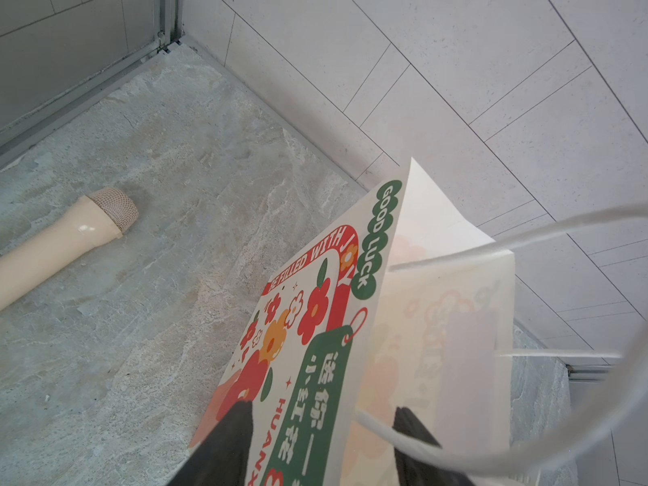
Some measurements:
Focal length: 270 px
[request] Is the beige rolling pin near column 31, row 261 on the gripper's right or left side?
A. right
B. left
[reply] B
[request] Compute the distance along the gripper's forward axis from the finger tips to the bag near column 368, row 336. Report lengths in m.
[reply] 0.019 meters
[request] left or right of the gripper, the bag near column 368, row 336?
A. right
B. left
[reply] A
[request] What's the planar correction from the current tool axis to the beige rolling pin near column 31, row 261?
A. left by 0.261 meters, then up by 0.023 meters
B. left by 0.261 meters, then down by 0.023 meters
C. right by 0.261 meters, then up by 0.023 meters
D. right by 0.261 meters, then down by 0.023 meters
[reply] B
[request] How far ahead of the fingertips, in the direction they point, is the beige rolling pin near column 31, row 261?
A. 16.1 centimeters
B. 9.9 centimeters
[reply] A
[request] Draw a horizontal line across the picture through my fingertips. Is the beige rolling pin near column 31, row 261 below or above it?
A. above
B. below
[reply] A
